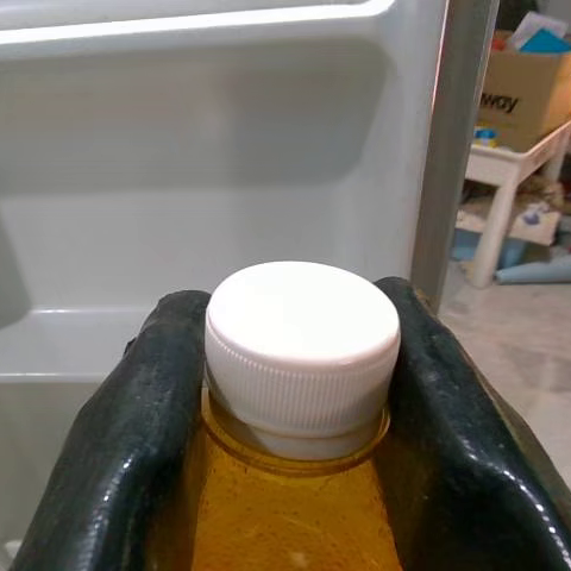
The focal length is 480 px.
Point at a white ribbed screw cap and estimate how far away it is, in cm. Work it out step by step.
Position in the image: (301, 338)
Endpoints: (205, 338), (390, 380)
Size in the image = √((390 − 205)² + (380 − 338)²) = 190 px
Real size ≈ 2.7 cm
Distance = focal length × real size ÷ size in the image = 480 × 2.7 ÷ 190 = 6.8 cm
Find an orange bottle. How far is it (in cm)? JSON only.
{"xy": [299, 500], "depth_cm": 6.9}
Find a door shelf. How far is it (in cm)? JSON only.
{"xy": [44, 351], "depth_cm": 33.4}
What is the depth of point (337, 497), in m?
0.070
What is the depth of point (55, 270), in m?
0.340
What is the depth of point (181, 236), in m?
0.313
